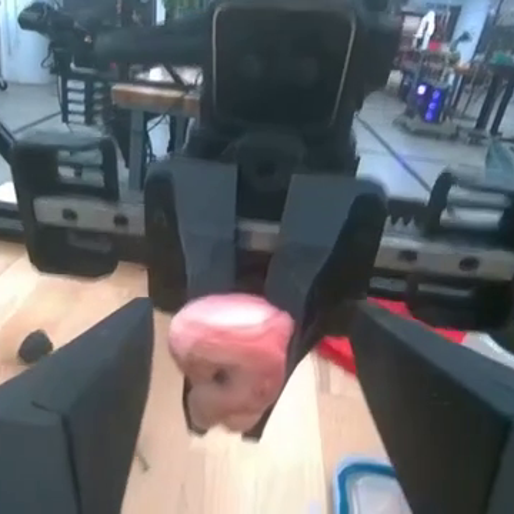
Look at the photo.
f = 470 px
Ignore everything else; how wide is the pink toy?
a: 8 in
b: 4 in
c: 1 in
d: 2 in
c
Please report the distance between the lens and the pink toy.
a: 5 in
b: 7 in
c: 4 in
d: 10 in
c
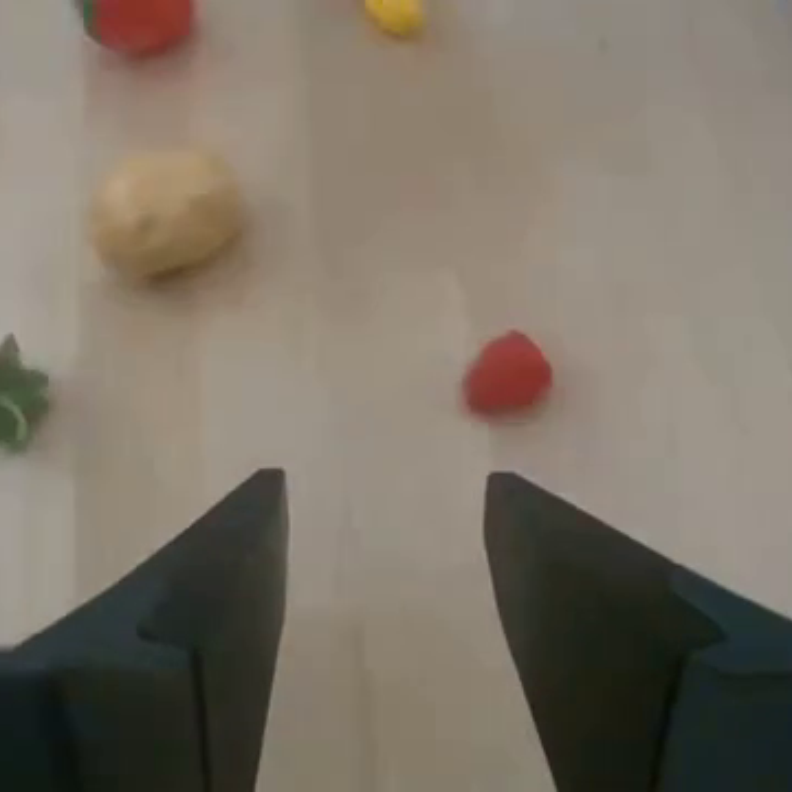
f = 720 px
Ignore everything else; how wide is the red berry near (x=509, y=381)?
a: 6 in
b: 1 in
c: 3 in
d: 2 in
b
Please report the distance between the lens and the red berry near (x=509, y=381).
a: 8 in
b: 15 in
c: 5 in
a
